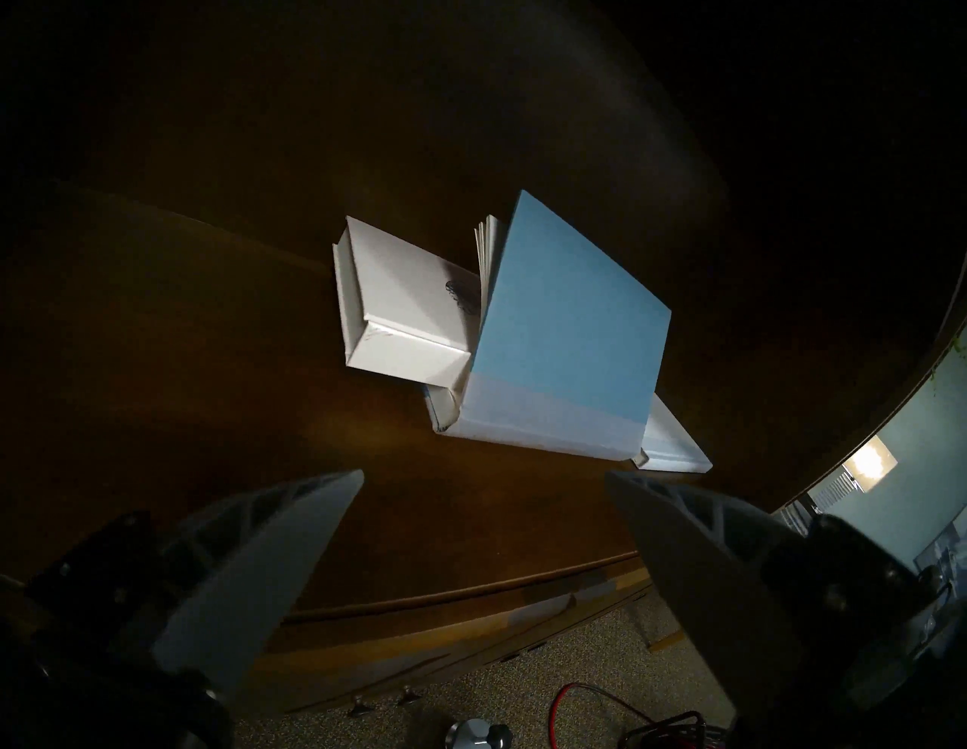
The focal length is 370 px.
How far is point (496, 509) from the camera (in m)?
0.235
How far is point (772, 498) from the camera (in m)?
0.467
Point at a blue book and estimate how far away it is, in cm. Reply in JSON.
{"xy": [562, 375], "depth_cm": 28.7}
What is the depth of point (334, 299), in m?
0.292
